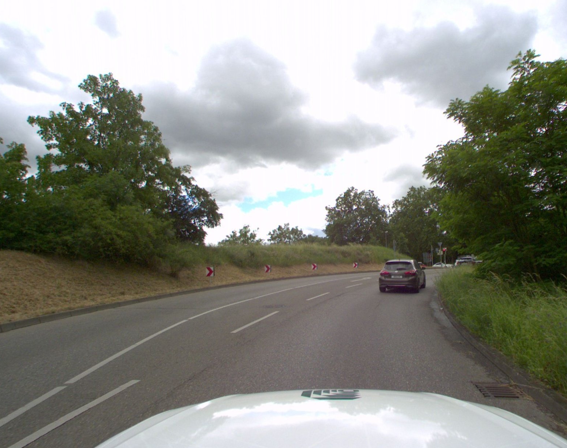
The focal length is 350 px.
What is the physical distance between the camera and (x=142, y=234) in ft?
59.6

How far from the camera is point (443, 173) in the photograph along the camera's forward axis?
8.39 meters

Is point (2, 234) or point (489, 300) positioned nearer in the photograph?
point (489, 300)

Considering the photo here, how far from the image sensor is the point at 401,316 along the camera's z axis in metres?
8.67

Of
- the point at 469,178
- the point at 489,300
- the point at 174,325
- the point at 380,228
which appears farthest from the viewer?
the point at 380,228

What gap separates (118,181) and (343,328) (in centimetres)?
1509

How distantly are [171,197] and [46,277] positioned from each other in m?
15.5

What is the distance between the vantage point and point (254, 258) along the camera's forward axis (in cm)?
2999

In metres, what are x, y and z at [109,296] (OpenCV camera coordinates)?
(-6.56, 2.80, 14.26)

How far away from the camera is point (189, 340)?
22.0 ft

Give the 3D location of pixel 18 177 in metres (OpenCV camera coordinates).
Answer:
(-10.18, -1.68, 15.38)

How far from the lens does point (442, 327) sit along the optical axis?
286 inches

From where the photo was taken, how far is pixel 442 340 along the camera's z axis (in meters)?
6.05

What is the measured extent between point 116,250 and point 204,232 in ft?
27.6

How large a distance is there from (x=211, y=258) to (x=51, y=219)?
1087 centimetres

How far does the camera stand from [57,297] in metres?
12.4

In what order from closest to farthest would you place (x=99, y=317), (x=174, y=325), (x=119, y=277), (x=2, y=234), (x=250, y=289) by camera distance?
(x=174, y=325) < (x=99, y=317) < (x=2, y=234) < (x=119, y=277) < (x=250, y=289)

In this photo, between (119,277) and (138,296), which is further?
(119,277)

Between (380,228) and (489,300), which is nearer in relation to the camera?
(489,300)

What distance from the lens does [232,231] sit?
188 feet

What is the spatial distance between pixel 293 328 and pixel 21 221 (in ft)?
43.0

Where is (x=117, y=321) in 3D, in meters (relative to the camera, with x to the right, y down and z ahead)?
(-4.02, 2.40, 9.10)

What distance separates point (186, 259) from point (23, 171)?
7.42 meters
